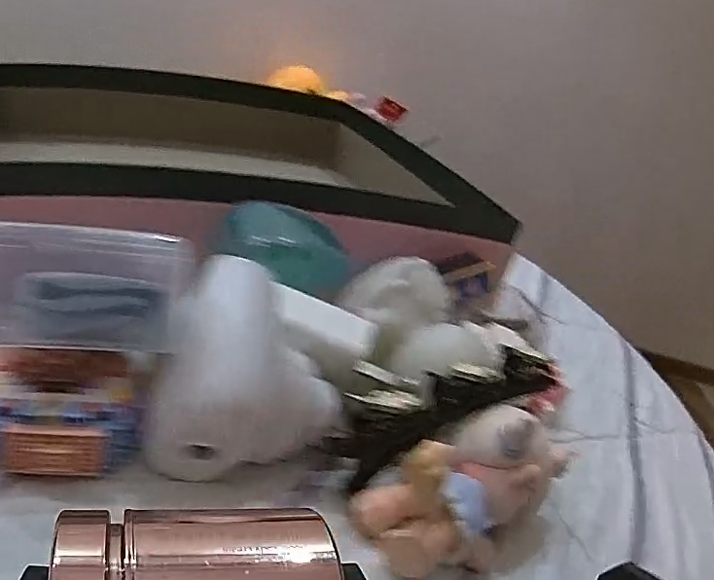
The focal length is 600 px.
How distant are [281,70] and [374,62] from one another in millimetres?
241

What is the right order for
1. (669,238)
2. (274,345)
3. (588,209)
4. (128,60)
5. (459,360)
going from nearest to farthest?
(274,345) < (459,360) < (128,60) < (588,209) < (669,238)

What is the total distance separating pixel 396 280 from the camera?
0.755ft

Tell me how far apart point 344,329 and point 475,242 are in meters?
0.128

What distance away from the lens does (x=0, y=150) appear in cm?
34.3

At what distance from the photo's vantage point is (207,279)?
0.581 feet

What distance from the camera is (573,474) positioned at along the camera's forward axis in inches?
9.29

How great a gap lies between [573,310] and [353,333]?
0.250 metres

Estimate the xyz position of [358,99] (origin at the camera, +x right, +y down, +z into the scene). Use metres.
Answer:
(0.024, -0.452, 1.388)

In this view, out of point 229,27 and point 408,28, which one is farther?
point 408,28

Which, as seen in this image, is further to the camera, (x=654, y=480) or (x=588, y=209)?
(x=588, y=209)

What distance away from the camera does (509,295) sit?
37.8 centimetres

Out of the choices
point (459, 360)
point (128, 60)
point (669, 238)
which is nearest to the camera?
point (459, 360)

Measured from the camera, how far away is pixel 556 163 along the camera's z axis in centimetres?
181.1

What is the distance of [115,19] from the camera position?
1234 millimetres

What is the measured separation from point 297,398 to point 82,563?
9.3 cm

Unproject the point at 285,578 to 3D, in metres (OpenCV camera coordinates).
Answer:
(-0.011, 0.049, 0.094)

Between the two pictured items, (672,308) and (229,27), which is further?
(672,308)

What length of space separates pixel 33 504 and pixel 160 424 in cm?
4.2

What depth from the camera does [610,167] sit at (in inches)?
73.82

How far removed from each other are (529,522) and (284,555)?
13.3 centimetres

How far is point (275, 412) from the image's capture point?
16.5 centimetres

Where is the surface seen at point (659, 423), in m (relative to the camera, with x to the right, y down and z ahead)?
(0.178, 0.063, 0.310)
